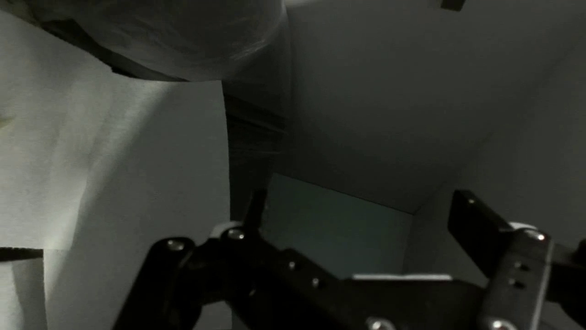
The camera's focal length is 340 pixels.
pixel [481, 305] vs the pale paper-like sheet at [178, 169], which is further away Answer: The pale paper-like sheet at [178, 169].
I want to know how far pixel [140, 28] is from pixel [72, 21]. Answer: 2.1 in.
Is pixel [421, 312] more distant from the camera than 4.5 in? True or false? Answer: False.
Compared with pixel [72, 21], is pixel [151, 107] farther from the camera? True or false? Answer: True.
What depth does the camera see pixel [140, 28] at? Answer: 10.7 in.
